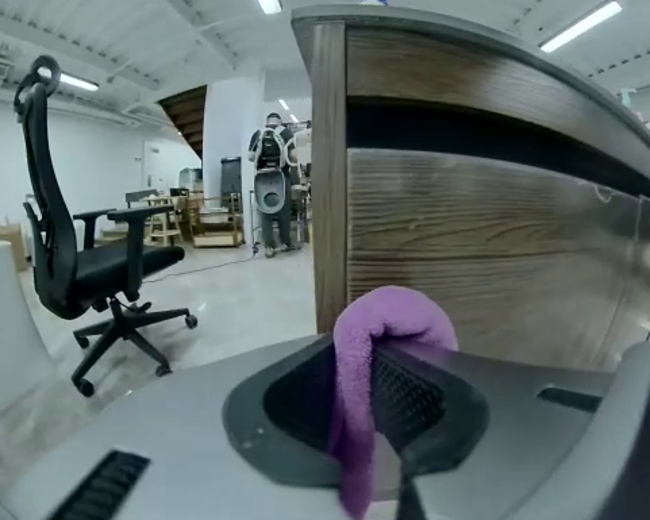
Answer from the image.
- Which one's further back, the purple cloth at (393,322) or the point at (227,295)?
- the point at (227,295)
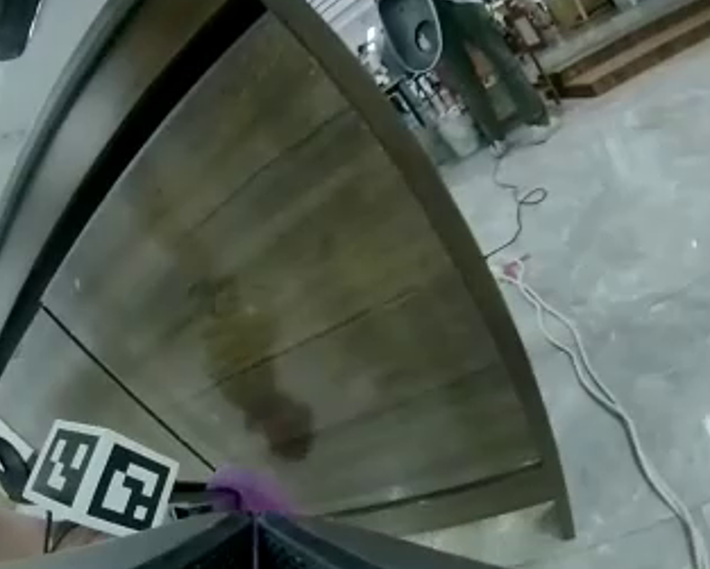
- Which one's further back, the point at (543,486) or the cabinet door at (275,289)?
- the point at (543,486)
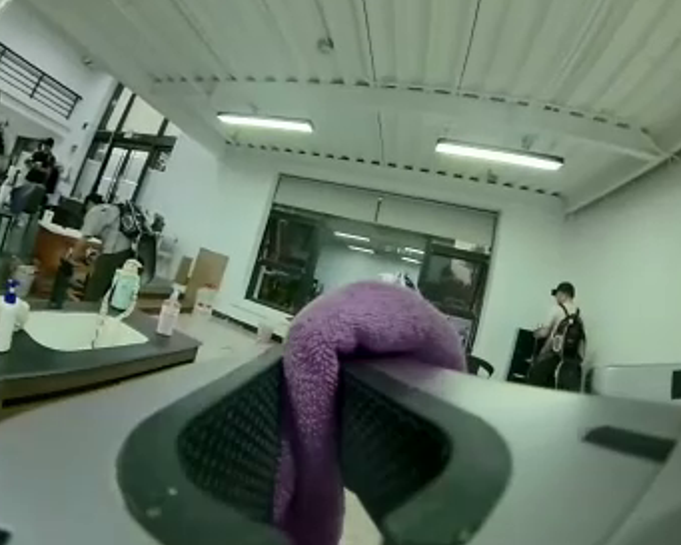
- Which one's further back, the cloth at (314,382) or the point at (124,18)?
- the point at (124,18)
